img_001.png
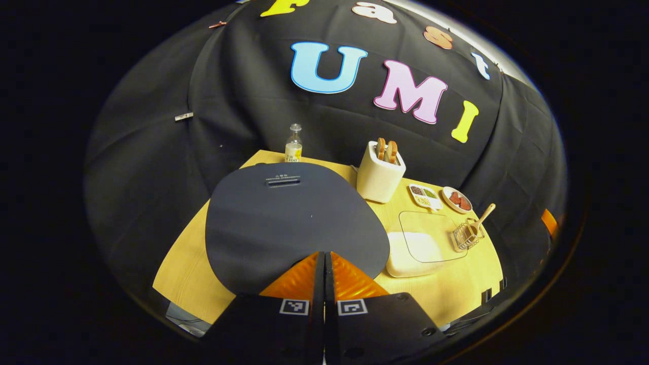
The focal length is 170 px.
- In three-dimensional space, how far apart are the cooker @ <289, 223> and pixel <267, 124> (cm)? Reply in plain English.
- In the real scene, the cooker @ <289, 223> and pixel <267, 124> are separated by 61.6 centimeters, point to point.
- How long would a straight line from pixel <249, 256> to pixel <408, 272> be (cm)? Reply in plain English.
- Between pixel <249, 256> and pixel <408, 272>, the distance is 32.7 centimeters.
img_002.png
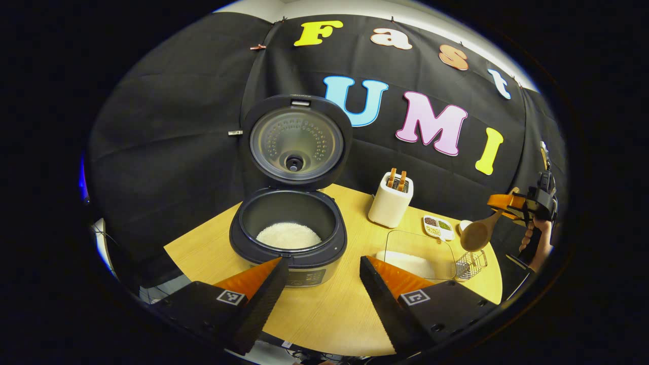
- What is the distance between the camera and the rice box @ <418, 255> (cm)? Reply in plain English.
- The distance between the lens and the rice box @ <418, 255> is 40.7 centimeters.
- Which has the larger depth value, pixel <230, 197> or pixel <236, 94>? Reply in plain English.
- Of pixel <230, 197> and pixel <236, 94>, the one with the larger depth is pixel <230, 197>.
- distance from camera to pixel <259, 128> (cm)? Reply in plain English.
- The distance between the lens and pixel <259, 128> is 29.2 centimeters.
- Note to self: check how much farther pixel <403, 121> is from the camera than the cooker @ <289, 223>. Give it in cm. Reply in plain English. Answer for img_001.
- The depth of pixel <403, 121> minus the depth of the cooker @ <289, 223> comes out to 44.4 centimeters.
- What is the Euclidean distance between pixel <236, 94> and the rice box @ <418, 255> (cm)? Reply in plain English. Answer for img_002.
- The rice box @ <418, 255> lies at a distance from pixel <236, 94> of about 121.1 centimeters.
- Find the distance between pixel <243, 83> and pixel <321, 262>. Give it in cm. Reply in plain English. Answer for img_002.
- The Euclidean distance from pixel <243, 83> to pixel <321, 262> measures 106.7 centimeters.
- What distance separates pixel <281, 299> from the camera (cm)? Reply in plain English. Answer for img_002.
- Pixel <281, 299> is at a depth of 25.5 centimeters.
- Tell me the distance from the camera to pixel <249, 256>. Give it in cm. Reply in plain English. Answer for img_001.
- Measured from the camera, pixel <249, 256> is 13.7 centimeters away.
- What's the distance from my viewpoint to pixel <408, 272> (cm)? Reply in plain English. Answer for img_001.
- The camera is separated from pixel <408, 272> by 27.4 centimeters.
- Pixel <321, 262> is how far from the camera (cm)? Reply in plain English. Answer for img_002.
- Pixel <321, 262> is at a depth of 22.8 centimeters.
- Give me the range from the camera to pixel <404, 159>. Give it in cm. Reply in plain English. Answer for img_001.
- The estimated depth of pixel <404, 159> from the camera is 73.2 centimeters.
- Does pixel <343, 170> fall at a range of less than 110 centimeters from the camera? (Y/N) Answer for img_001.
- Y.
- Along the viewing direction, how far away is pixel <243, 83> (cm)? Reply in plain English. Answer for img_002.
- Pixel <243, 83> has a depth from the camera of 69.1 centimeters.
